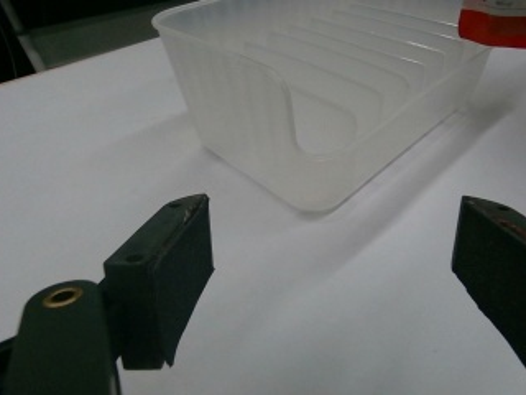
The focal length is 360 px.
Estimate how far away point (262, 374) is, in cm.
15.3
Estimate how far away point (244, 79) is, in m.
0.178
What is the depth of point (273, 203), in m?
0.228
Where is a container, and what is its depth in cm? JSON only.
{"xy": [313, 106], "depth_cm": 29.1}
